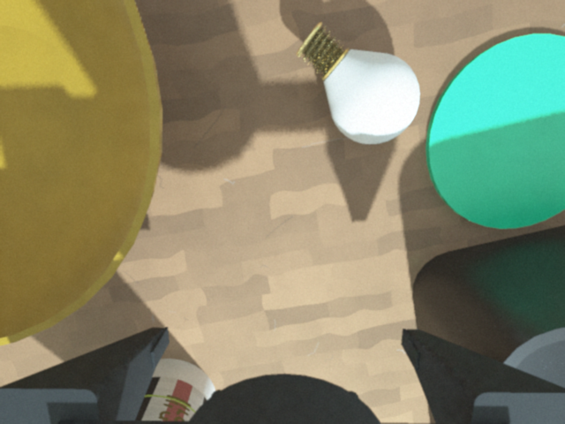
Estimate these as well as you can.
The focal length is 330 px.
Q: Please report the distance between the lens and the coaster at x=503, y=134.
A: 17 centimeters
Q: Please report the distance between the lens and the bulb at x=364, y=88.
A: 13 centimeters
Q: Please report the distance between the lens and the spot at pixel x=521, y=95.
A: 17 centimeters
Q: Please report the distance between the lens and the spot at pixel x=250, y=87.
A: 16 centimeters
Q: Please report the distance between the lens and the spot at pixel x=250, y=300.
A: 19 centimeters
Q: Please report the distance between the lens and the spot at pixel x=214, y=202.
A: 18 centimeters
